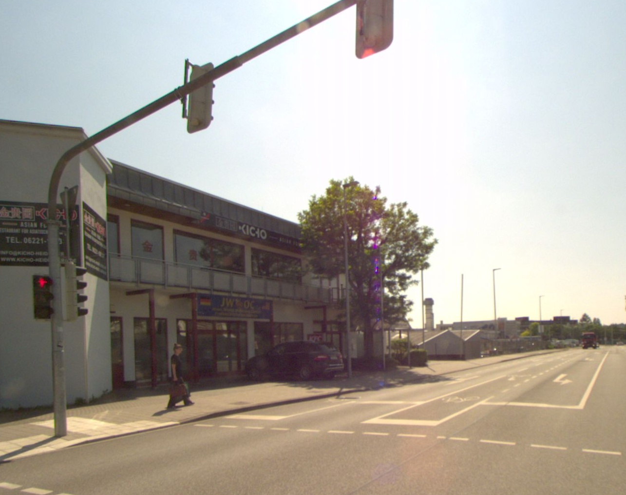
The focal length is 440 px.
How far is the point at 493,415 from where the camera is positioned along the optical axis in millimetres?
8276

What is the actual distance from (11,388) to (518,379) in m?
16.5

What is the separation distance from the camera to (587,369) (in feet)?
63.0

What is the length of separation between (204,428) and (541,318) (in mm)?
72837

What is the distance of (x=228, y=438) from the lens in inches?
330

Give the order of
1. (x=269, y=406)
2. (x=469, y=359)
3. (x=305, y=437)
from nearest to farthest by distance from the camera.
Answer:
(x=305, y=437) → (x=269, y=406) → (x=469, y=359)

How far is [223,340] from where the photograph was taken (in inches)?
883

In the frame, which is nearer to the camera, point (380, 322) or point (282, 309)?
point (380, 322)

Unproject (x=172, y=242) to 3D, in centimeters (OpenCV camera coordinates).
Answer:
(-592, -4, 2108)

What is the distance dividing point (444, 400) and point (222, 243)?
15422 mm

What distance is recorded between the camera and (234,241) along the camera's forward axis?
79.0 ft

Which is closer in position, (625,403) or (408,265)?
(625,403)

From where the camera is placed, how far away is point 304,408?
1232 centimetres

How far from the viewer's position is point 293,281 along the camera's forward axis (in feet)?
97.4

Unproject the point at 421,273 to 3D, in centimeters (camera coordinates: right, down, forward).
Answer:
(757, 172, 2987)

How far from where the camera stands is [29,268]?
13577mm

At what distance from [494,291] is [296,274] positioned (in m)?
28.1

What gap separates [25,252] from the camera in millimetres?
13609

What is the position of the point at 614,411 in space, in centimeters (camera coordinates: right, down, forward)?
(647, 339, 817)

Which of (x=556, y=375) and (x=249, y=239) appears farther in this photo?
(x=249, y=239)

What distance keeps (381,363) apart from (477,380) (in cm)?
846

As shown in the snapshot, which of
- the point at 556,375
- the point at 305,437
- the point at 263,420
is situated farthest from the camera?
the point at 556,375

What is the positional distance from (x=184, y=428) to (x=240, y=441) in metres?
2.46
